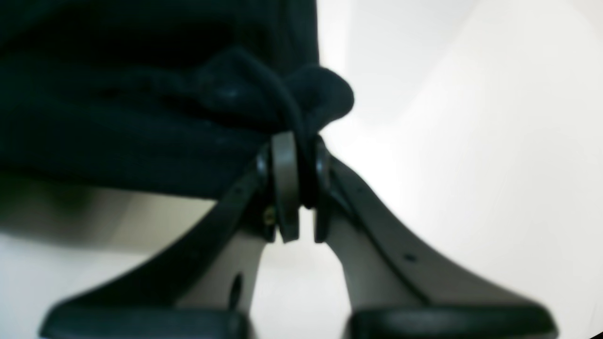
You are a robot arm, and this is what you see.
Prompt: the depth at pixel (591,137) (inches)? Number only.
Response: 13.0

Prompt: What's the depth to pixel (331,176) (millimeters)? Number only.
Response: 92

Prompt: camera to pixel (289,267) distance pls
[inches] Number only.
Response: 9.2

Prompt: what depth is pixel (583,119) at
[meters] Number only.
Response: 0.324

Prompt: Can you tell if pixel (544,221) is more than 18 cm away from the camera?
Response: yep

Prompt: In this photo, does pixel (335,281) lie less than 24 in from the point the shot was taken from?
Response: yep

